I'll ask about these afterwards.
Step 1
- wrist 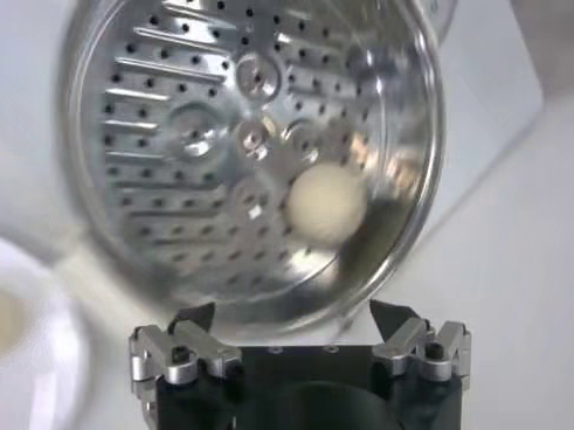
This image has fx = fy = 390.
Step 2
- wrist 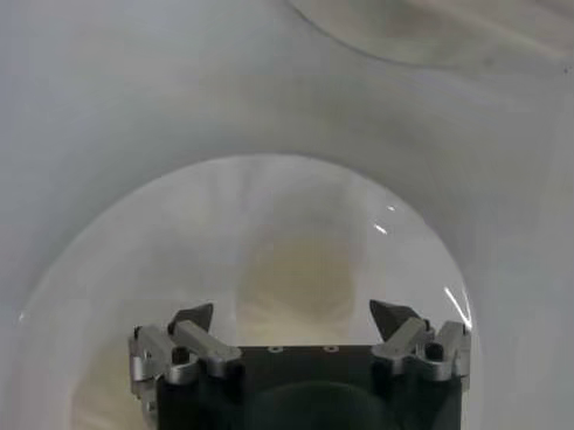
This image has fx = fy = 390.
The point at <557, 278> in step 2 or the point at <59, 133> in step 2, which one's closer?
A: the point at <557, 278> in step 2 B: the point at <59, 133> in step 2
B: the point at <59, 133> in step 2

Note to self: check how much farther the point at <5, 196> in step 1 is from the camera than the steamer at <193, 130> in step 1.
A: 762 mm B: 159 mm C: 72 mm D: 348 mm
C: 72 mm

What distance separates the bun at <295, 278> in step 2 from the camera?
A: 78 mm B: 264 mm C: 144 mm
B: 264 mm

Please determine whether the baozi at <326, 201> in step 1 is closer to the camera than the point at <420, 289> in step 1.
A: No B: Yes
B: Yes

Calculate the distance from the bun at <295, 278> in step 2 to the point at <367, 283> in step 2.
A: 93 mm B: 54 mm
B: 54 mm

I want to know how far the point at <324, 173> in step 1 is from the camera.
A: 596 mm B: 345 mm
B: 345 mm

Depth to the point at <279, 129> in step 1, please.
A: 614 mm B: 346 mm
B: 346 mm

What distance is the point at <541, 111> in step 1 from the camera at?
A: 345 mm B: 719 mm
B: 719 mm

